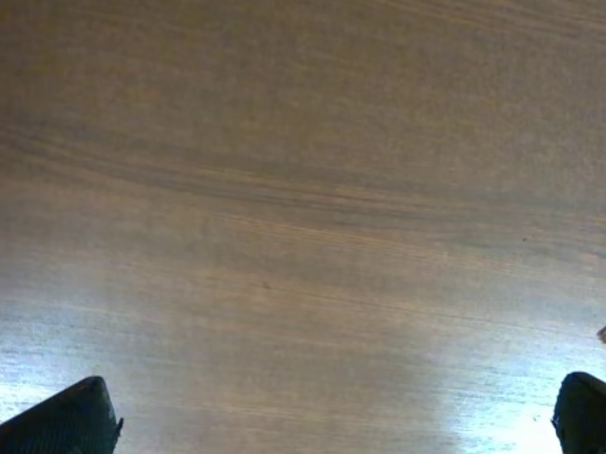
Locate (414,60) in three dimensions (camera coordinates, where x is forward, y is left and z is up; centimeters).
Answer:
(35.5, -8.7, 12.8)

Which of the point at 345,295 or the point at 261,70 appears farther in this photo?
the point at 345,295

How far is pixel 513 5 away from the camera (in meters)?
0.347

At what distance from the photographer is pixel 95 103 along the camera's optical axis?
365 millimetres

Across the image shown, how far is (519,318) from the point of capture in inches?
15.03

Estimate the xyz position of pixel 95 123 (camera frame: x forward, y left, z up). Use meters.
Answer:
(0.367, 0.156, 0.078)

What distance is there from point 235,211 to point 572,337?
30.7cm

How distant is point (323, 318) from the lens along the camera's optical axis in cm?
38.5

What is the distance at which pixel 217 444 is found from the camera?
40.3 centimetres

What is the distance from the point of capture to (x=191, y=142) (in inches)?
14.47

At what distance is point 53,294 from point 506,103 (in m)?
0.391

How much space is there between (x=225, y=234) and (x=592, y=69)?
32.0cm

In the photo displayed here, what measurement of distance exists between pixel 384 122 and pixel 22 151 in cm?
27.8

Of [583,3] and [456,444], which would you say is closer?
[583,3]

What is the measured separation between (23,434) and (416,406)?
1.224 ft

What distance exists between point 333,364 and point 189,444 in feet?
0.465

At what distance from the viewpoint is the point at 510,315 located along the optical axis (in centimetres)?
38.2

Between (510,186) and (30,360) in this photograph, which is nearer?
(510,186)

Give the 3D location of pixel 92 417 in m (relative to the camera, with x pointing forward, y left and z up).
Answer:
(0.090, 0.039, -0.036)

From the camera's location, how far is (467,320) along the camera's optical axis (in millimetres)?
383

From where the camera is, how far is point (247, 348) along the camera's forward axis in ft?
1.279
